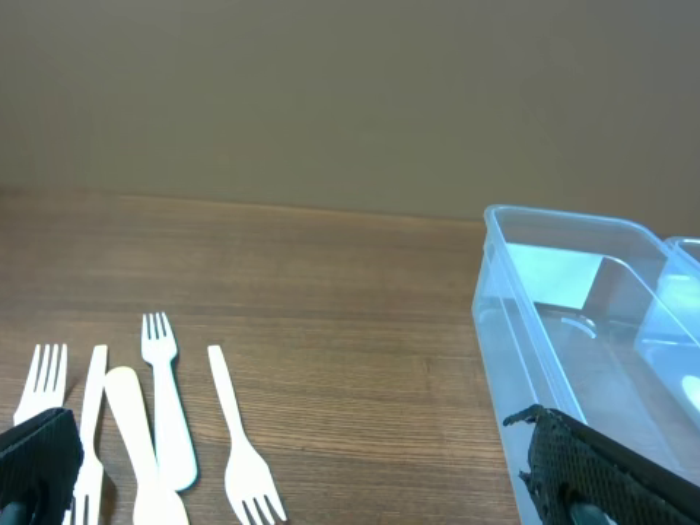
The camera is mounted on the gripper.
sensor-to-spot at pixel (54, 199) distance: 57 cm.
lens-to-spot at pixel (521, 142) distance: 59 cm.
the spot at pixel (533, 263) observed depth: 44 cm.
